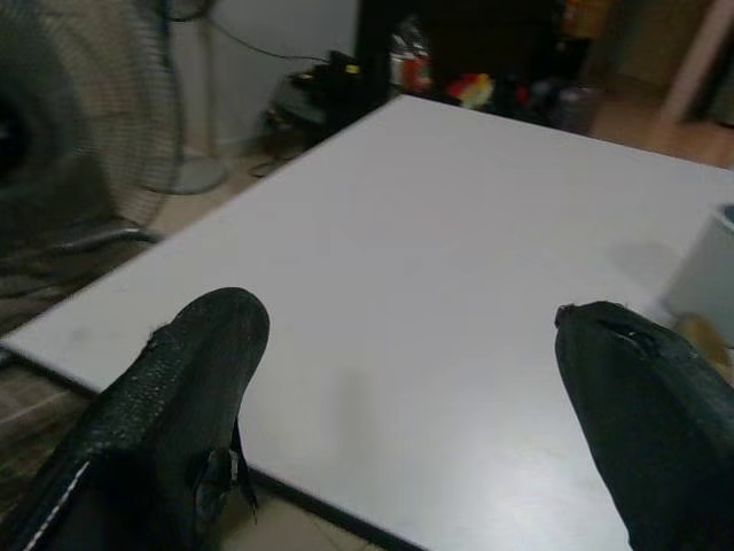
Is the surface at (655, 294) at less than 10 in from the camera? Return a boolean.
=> False
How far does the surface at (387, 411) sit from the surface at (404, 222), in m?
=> About 0.209 m.
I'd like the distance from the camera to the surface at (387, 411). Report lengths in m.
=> About 0.252 m.
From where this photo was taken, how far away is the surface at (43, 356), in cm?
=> About 25.7 cm.
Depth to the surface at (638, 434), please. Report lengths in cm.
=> About 7.3 cm.
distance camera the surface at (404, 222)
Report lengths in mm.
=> About 421 mm.
